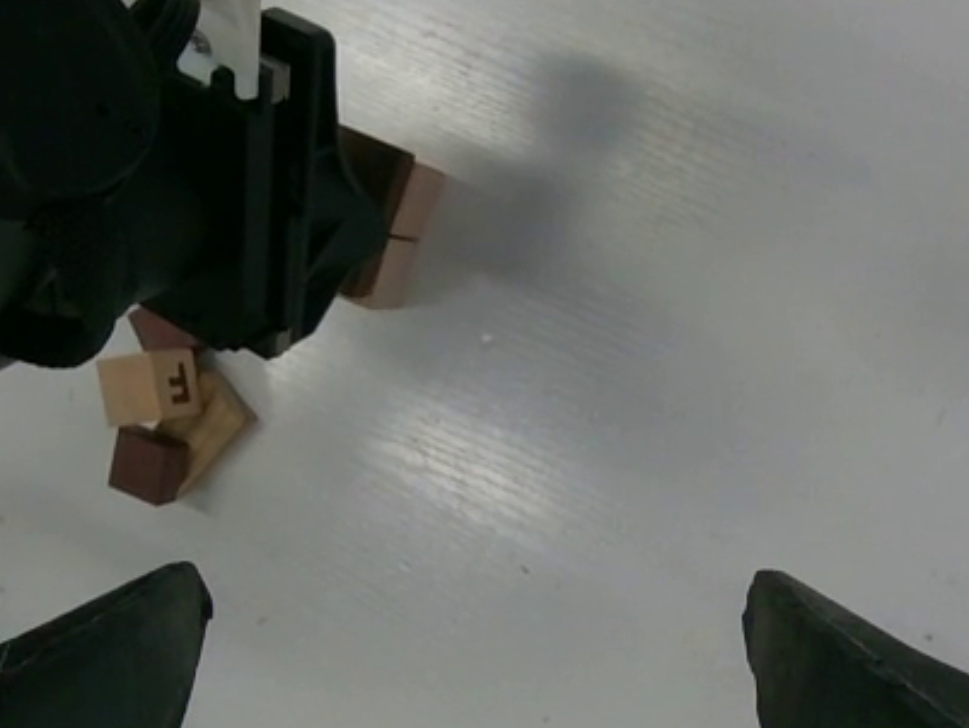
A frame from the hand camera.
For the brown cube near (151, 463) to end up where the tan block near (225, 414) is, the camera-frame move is 3.5 cm right, 2.2 cm up and 0.0 cm back.
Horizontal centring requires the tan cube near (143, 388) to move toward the right.
